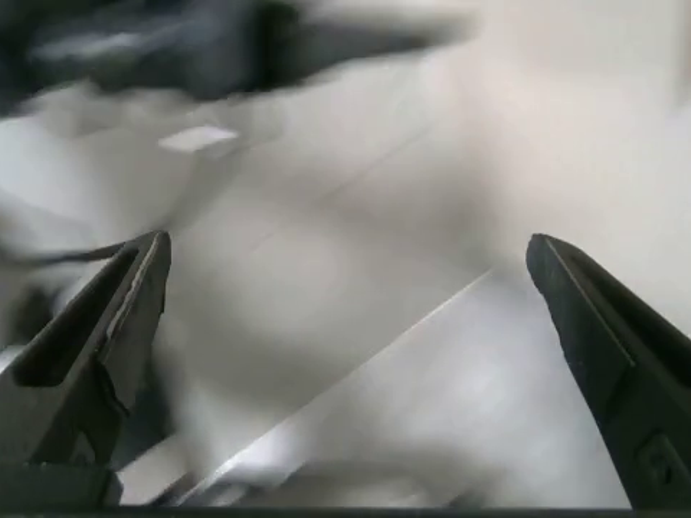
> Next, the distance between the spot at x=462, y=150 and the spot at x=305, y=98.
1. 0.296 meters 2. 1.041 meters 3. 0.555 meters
1
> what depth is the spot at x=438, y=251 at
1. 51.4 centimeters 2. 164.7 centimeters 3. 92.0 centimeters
3
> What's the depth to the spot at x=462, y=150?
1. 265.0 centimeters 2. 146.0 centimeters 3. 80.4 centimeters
3
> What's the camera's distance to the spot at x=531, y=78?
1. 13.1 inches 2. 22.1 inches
2
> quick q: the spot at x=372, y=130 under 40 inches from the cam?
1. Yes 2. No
1
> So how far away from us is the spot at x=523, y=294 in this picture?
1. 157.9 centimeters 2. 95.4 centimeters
2
